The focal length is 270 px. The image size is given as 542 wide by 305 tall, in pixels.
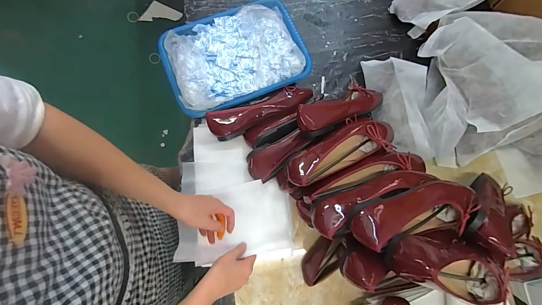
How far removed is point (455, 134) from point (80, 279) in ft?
2.274

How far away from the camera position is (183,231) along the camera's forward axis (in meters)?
0.575

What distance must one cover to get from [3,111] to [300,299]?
1.895 ft

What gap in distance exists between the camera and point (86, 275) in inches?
10.06

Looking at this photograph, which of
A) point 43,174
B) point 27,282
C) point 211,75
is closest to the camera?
point 27,282

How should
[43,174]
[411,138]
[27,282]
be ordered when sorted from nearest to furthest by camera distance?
[27,282], [43,174], [411,138]

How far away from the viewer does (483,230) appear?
1.422ft

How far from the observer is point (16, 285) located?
20.7 centimetres

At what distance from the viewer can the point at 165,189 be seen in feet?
1.455

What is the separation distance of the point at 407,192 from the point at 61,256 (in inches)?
18.28

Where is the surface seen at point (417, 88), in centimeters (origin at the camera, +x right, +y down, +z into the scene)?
(36.1, -15.9, 66.9)

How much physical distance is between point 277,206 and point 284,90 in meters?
0.271

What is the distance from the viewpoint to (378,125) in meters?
0.563

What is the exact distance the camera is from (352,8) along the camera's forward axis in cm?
78.9

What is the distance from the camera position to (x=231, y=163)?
0.634 meters

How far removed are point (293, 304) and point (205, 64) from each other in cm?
57.0

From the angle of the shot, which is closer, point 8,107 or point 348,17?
point 8,107

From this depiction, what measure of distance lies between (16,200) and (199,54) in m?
0.502

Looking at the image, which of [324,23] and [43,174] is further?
[324,23]

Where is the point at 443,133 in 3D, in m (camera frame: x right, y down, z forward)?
(0.363, -0.040, 0.573)

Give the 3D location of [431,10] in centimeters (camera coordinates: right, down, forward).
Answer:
(42.6, -37.6, 72.1)

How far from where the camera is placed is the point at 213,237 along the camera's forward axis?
562 mm
